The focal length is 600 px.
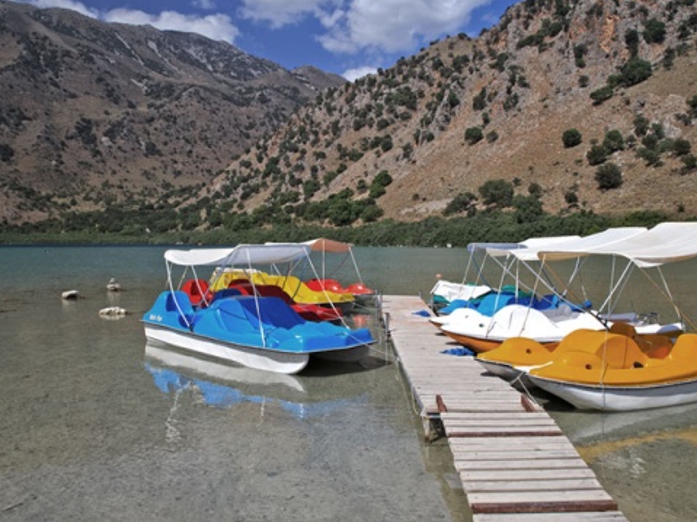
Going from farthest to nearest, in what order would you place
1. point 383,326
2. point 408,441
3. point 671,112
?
point 671,112 > point 383,326 > point 408,441

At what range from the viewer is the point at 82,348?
1719 centimetres

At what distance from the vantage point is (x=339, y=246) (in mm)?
23812

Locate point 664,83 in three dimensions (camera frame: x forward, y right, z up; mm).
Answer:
(72317, 38678, 21730)

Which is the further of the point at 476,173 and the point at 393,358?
the point at 476,173

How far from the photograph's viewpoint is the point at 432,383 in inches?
447

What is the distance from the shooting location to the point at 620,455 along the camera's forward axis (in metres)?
8.66

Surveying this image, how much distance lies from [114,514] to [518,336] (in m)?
8.90

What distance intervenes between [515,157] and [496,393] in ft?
234

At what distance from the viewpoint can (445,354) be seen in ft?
47.0

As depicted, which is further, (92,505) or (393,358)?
(393,358)

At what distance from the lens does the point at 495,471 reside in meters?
7.12

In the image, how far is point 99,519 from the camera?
6.92 meters

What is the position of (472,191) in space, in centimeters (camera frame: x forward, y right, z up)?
(7651, 1595, 899)

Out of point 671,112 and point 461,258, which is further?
point 671,112

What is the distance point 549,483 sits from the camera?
6.77 m

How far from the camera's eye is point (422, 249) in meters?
70.2

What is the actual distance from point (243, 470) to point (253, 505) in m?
1.07

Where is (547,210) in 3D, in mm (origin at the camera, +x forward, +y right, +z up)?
(65616, 22047, 5627)

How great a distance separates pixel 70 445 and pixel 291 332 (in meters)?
5.63

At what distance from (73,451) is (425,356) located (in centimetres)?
766

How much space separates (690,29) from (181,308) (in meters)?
86.0

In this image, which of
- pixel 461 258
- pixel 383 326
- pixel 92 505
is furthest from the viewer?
pixel 461 258
